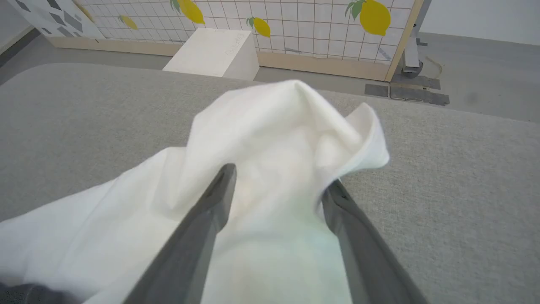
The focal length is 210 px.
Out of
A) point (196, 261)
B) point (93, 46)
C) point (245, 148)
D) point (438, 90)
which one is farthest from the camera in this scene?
point (93, 46)

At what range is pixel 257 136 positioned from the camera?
118 mm

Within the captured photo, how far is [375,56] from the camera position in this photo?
635 mm

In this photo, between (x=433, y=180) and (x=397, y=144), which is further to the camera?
(x=397, y=144)

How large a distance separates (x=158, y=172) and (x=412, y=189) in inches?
7.28

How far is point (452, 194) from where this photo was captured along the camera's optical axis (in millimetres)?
150

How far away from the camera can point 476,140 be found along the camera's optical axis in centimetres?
17.3

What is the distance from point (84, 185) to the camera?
0.192 m

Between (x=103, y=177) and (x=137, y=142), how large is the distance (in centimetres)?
4.4

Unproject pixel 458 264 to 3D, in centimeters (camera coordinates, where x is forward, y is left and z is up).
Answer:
(12.6, -11.9, -7.1)

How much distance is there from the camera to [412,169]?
16.3 cm

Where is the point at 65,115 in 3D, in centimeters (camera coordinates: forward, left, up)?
(25.8, 26.1, 4.7)

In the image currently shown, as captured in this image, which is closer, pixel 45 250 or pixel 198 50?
pixel 45 250

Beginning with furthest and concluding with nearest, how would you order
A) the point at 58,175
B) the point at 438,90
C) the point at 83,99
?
the point at 438,90, the point at 83,99, the point at 58,175

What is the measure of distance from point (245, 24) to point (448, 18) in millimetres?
654

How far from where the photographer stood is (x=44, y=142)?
0.235 metres

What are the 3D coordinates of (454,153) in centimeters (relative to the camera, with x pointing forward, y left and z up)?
(16.8, -15.3, -0.1)

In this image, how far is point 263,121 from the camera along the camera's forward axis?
11.4 cm

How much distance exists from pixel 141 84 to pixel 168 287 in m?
0.292

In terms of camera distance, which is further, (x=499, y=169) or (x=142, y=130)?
(x=142, y=130)

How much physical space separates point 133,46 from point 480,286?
1303 millimetres

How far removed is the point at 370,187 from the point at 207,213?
12.9 centimetres

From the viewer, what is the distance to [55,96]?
29.0 cm
